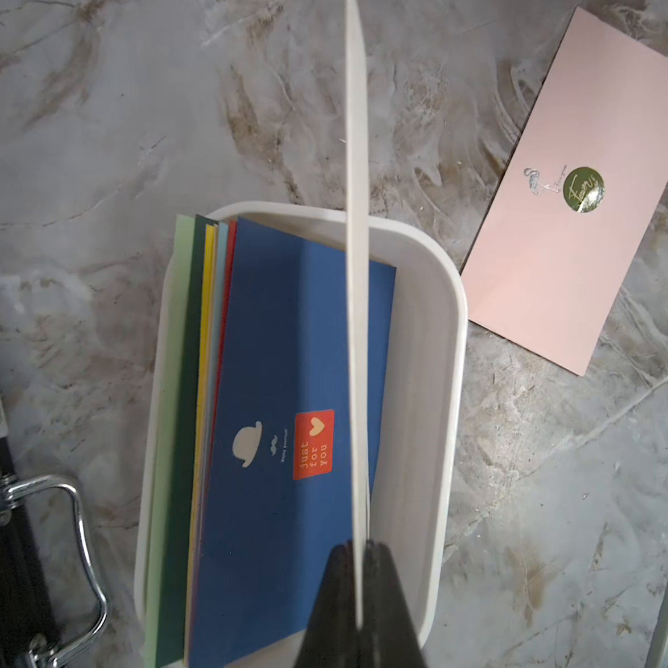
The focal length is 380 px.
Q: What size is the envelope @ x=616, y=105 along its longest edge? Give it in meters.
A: 0.221m
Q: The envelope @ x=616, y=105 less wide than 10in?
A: yes
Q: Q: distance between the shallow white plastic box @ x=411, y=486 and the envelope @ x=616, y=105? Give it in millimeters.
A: 291mm
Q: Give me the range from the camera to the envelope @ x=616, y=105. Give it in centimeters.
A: 27.5cm
